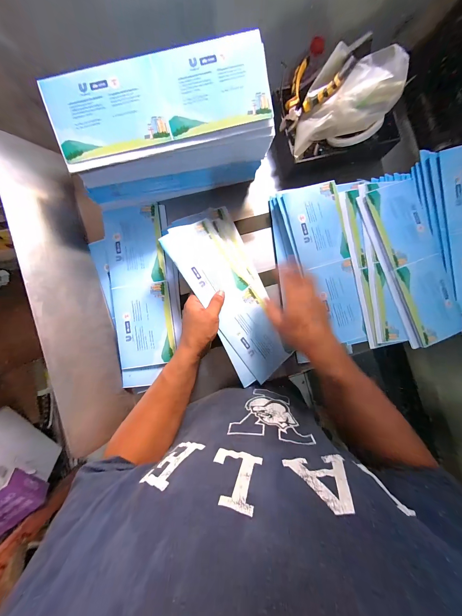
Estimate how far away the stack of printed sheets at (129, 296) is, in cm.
41.9
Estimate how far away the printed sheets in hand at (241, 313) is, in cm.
40.8
